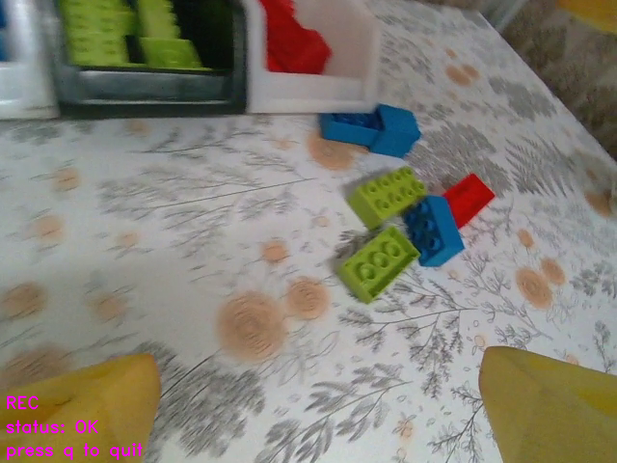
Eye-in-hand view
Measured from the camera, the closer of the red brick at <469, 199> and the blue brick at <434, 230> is the blue brick.
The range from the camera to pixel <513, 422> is 79mm.
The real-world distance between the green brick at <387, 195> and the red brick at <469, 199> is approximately 86mm.
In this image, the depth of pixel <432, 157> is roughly 381mm.
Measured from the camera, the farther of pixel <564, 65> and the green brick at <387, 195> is pixel <564, 65>.
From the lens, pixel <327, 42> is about 358mm away.
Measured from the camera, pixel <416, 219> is 299mm away.
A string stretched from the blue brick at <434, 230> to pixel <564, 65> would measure 553mm.
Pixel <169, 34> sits 277mm from the camera.
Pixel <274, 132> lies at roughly 314mm from the camera.
